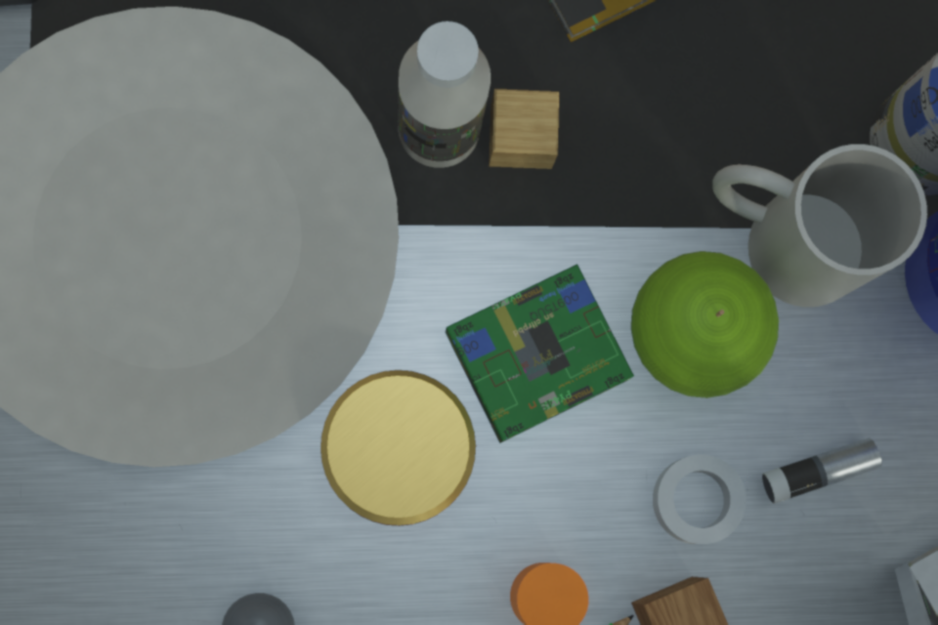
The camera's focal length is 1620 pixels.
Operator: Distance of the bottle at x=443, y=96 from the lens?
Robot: The camera is 82.0 cm from the bottle at x=443, y=96.
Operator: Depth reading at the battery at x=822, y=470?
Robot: About 90.7 cm from the camera.
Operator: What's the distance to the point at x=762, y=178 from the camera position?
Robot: The camera is 84.9 cm from the point at x=762, y=178.
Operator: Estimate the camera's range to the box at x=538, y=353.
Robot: 90.1 cm from the camera.
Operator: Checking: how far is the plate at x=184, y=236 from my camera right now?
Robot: I'd say 92.3 cm.
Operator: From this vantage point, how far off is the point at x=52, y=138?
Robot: I'd say 92.4 cm.
